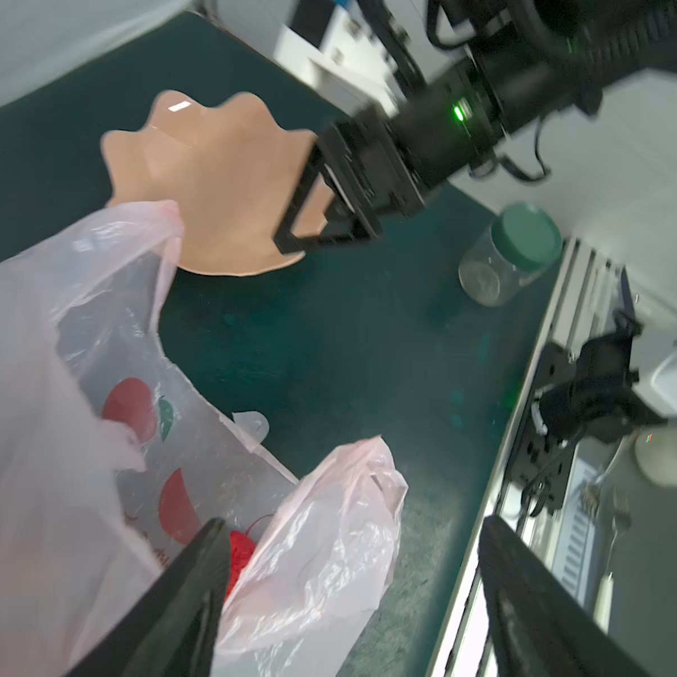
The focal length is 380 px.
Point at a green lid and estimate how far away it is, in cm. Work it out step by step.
Position in the image: (510, 251)
Opposite edges: (502, 212), (552, 262)
Span in the image = sqrt((552 - 502)^2 + (262 - 212)^2) = 71 px
Real span ≈ 7.7 cm
Distance = focal length * real span / span in the image = 380 * 7.7 / 71 = 41.2 cm
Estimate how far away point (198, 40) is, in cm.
58.1
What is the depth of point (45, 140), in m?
0.447
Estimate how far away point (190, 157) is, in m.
0.467
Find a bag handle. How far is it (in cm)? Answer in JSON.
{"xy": [334, 528], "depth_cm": 20.4}
